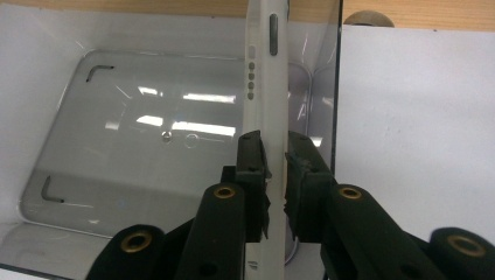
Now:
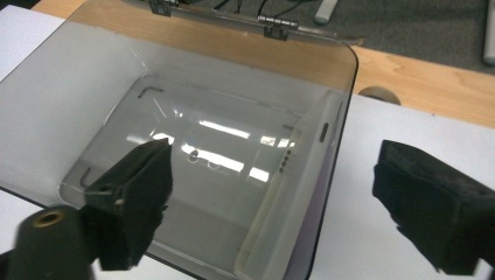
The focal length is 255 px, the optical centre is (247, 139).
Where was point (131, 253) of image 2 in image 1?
on the gripper
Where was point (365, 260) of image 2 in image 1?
hidden
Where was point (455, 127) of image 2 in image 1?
[463, 40]
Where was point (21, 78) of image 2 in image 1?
out of view
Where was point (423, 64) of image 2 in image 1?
out of view
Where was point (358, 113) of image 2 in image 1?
[349, 46]
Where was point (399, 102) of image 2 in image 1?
[392, 23]
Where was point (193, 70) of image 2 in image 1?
[145, 35]
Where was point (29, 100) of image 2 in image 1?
out of view
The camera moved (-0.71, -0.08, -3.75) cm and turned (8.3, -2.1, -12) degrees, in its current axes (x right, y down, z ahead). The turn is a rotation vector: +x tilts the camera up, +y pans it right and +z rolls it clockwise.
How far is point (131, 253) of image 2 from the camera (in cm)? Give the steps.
In image 1: it moves with the camera, so can't triangulate
Estimated depth ≈ 6.6 cm
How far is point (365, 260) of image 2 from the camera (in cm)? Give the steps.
In image 1: hidden, so can't triangulate
Estimated depth ≈ 20.0 cm
